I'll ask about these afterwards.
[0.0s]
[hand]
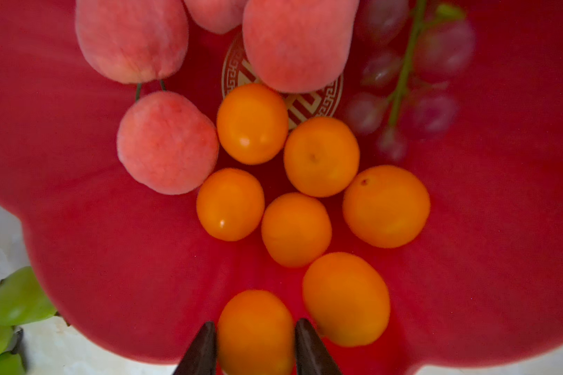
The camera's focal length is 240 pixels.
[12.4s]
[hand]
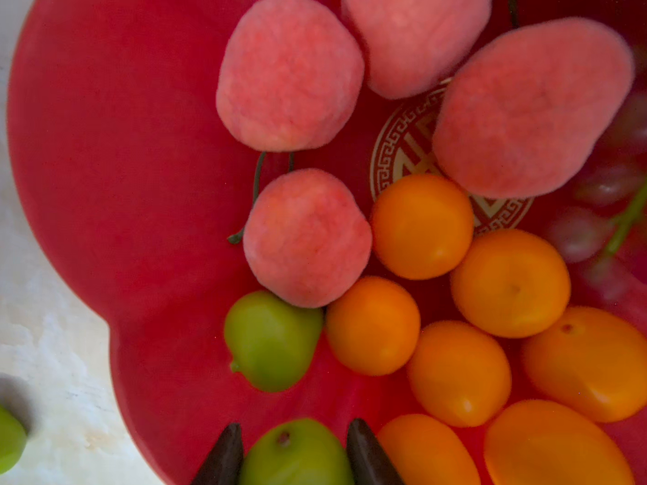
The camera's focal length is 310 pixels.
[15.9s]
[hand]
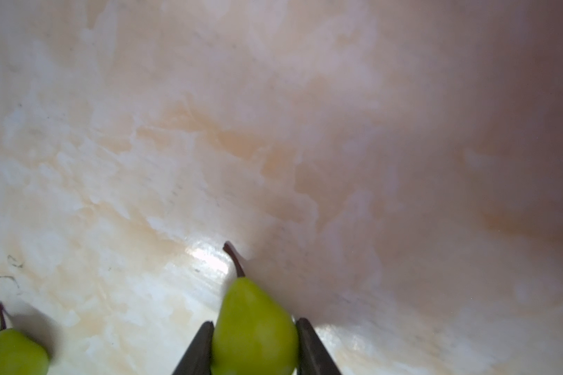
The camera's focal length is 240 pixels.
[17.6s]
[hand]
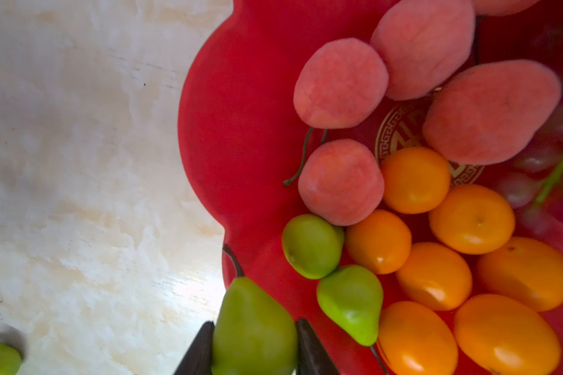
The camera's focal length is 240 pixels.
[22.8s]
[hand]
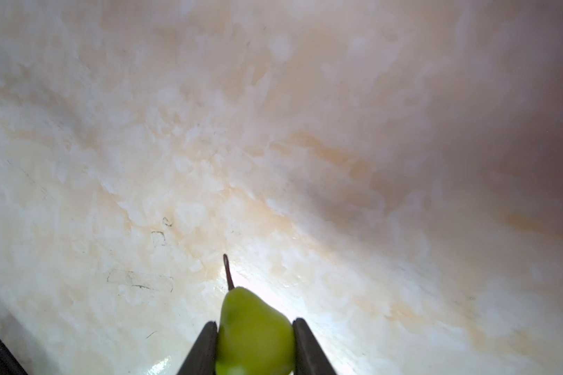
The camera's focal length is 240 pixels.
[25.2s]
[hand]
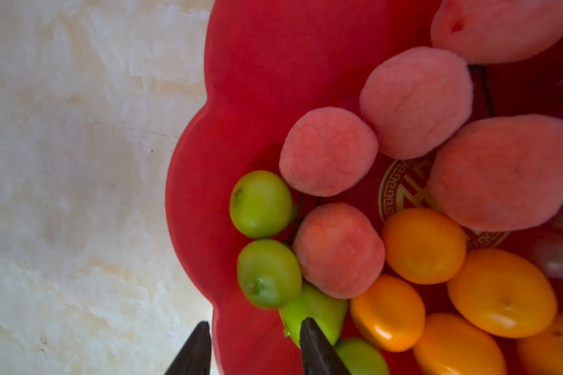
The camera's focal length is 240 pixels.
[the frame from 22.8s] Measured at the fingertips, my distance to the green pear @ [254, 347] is 1.6 centimeters.
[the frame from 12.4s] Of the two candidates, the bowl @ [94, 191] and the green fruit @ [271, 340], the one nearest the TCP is the green fruit.
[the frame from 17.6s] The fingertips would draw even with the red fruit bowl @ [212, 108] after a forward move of 5.7 centimeters.
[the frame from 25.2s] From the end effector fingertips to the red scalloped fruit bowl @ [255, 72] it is 10.7 centimeters.
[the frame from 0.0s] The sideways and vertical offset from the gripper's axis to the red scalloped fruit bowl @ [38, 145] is 9.1 centimeters left and 6.2 centimeters up.
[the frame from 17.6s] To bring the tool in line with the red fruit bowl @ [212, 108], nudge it left.
